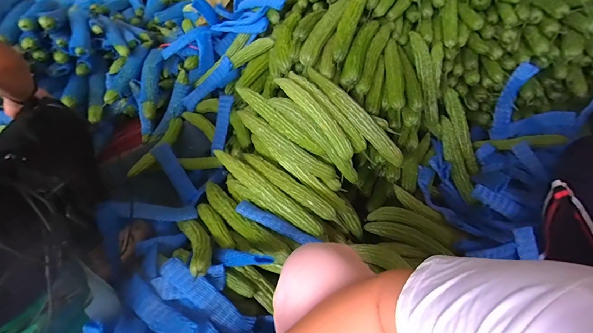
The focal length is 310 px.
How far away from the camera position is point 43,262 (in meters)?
0.484

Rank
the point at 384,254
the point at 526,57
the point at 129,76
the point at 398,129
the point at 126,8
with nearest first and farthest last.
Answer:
the point at 384,254 < the point at 398,129 < the point at 526,57 < the point at 129,76 < the point at 126,8

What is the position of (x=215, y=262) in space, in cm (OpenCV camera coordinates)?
(-19.6, 23.3, 75.8)

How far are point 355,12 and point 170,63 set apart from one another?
2.305 feet

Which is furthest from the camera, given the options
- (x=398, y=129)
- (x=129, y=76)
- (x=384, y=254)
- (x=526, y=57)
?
(x=129, y=76)

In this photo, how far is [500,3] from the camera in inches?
36.75

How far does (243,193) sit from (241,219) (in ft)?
0.257

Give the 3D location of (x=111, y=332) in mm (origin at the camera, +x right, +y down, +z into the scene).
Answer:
(-367, 329, 621)

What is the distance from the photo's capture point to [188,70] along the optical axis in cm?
117.0

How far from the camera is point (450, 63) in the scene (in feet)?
3.192

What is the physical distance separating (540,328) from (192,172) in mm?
965

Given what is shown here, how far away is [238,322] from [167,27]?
1.208m

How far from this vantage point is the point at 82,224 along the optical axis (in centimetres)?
59.2

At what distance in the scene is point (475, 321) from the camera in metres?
0.226

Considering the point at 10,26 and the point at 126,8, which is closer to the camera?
the point at 10,26

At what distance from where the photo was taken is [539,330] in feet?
0.608

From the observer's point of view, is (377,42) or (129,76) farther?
(129,76)

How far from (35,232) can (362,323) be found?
49.7cm

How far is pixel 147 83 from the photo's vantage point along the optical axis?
3.695 feet

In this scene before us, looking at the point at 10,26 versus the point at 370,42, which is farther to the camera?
the point at 10,26

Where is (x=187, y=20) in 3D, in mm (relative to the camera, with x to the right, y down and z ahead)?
(-444, -597, 1275)

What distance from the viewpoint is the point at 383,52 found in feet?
3.061

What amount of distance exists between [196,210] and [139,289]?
9.77 inches
